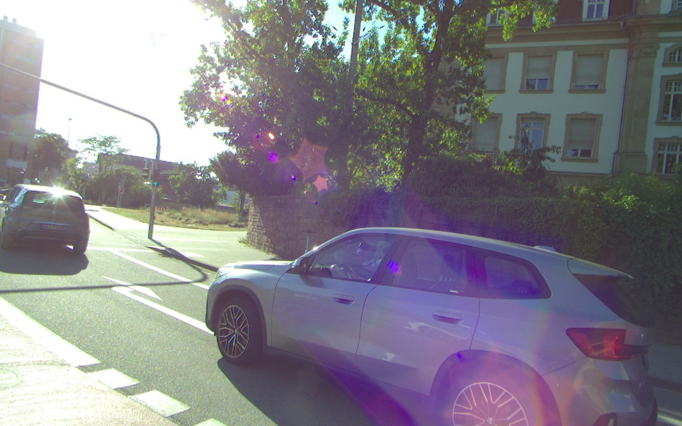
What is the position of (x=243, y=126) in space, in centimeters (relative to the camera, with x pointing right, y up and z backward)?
(-449, 385, -2008)

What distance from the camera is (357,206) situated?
1317cm

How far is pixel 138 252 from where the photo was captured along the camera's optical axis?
14.3 meters

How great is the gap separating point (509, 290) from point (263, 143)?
16.9 metres

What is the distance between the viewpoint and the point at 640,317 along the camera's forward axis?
2889 millimetres

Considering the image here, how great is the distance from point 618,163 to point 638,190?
21.5 meters

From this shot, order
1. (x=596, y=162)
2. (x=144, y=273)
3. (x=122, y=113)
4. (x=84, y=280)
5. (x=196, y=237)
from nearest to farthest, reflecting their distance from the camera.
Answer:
1. (x=84, y=280)
2. (x=144, y=273)
3. (x=122, y=113)
4. (x=196, y=237)
5. (x=596, y=162)

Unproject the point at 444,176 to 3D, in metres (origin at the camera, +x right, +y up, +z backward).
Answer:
(2.76, 0.92, -11.63)

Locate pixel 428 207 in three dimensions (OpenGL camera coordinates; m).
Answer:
(2.32, 0.13, -11.43)

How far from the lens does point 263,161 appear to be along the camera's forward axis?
18.6 meters

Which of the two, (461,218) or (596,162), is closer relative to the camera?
(461,218)

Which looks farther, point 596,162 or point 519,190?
point 596,162

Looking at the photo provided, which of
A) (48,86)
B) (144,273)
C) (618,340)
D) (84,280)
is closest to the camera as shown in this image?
(618,340)

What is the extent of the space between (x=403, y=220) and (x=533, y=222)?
3471mm

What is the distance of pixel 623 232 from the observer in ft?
28.3

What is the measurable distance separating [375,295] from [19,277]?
7332 mm

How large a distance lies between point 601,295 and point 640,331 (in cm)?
31

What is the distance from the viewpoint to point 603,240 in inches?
335

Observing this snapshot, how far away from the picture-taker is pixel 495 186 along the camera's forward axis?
11.0m

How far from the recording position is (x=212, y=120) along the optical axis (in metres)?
20.8

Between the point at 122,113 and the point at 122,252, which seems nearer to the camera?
the point at 122,252

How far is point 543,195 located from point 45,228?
12701 mm

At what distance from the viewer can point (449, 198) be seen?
11.1 m
